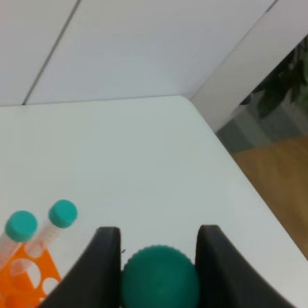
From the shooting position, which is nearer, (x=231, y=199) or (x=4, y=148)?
(x=4, y=148)

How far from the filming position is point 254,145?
2.603 metres

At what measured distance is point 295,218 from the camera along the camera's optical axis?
238.0 cm

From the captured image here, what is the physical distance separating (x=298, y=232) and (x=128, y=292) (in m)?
2.364

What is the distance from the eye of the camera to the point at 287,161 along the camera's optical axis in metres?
2.734

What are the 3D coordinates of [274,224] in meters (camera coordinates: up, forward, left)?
(-0.113, 0.695, -0.194)

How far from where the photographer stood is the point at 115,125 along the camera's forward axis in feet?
1.977

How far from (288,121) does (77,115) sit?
277.7 cm

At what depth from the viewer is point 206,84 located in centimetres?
80.8

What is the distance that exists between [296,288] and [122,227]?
0.977ft

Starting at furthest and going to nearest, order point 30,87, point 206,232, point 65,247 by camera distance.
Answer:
point 30,87
point 65,247
point 206,232

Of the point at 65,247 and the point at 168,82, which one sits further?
the point at 168,82

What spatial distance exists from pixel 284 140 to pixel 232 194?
2343mm

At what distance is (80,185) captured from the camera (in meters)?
0.499

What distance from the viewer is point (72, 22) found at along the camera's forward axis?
46.4 cm

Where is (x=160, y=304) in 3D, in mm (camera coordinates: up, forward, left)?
(-36, 102, -1)

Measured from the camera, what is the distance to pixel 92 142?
1.819ft

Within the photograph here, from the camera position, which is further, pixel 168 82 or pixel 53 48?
pixel 168 82

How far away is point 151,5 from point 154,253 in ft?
1.482

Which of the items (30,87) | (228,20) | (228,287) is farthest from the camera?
(228,20)

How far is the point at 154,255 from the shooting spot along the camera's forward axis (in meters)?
0.110

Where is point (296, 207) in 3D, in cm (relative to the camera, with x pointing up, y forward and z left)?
(-30.5, 246.0, -81.3)

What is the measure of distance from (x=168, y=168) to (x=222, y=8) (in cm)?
24.1
